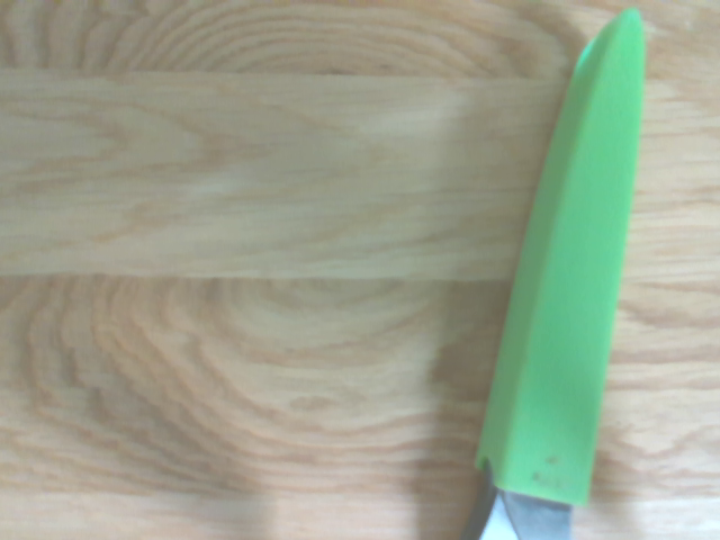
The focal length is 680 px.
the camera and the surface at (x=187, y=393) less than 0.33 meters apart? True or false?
True.
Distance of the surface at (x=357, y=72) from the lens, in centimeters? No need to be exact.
18 centimeters.
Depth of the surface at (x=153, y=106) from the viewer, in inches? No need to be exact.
7 inches.
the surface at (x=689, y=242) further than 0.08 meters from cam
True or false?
True.
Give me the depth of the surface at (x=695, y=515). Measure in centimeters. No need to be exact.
17 centimeters.
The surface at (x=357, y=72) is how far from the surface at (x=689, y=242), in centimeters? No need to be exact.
10 centimeters.
